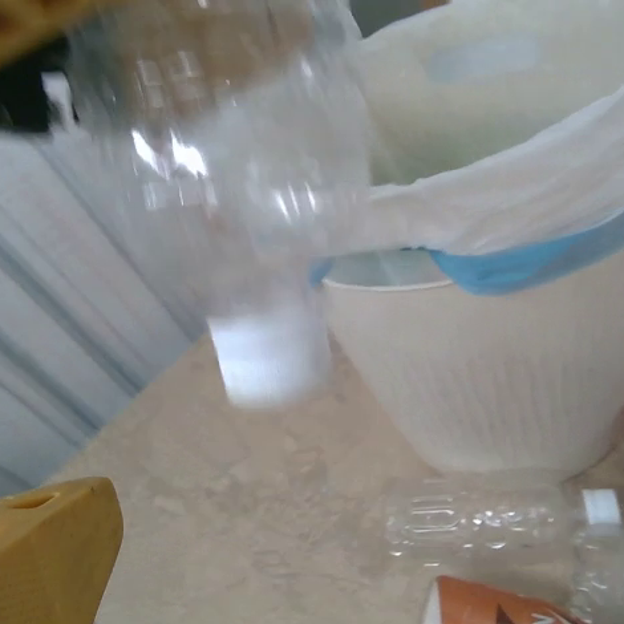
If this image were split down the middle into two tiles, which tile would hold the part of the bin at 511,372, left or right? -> right
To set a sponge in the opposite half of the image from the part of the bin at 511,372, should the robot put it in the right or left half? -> left
